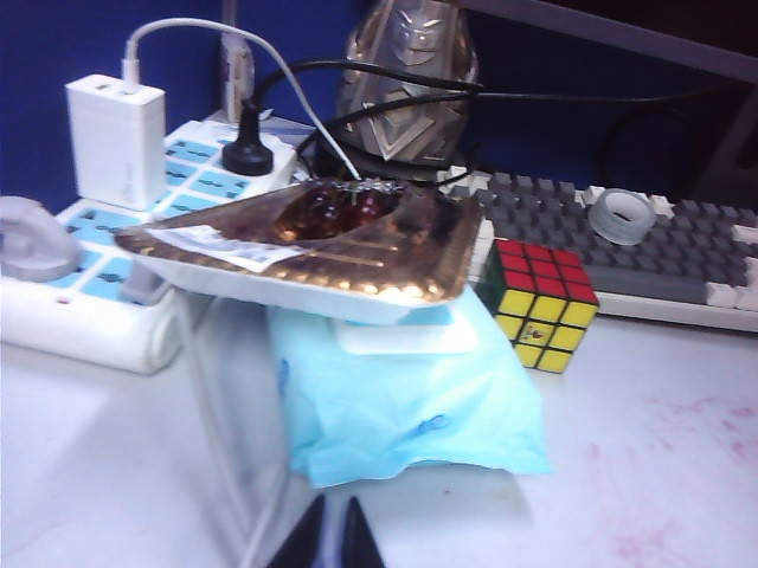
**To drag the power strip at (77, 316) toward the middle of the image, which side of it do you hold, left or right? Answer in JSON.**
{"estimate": "right"}

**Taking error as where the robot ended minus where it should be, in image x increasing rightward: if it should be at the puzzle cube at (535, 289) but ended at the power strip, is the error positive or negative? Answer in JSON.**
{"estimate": "negative"}

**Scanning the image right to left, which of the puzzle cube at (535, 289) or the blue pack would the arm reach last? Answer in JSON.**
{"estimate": "the blue pack"}

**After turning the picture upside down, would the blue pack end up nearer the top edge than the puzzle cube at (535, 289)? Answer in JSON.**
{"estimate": "yes"}

